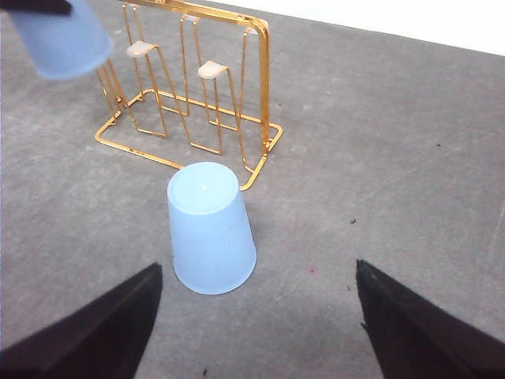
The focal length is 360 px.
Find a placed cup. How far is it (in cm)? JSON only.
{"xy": [213, 244], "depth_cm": 28.7}
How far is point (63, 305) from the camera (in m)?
0.33
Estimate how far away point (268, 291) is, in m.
0.34
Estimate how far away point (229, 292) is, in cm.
33.7
